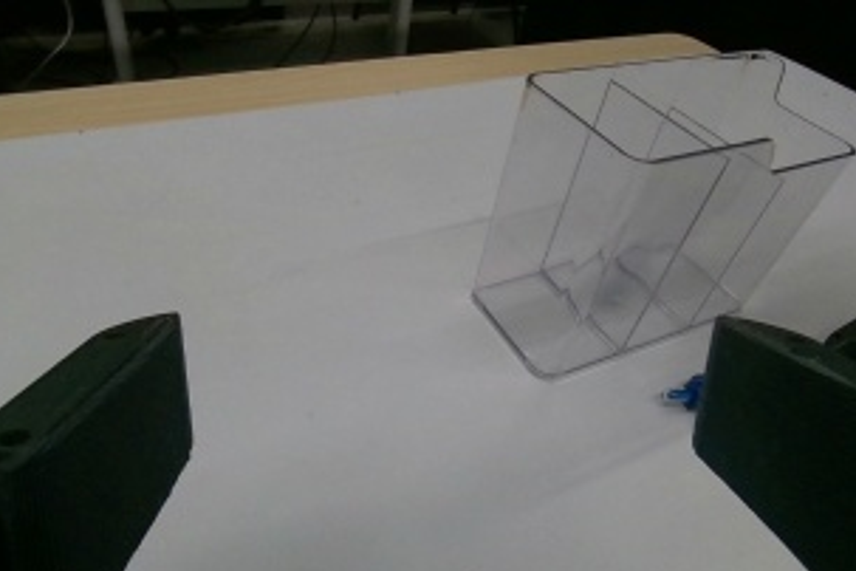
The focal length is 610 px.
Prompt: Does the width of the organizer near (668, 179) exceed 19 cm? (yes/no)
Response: no

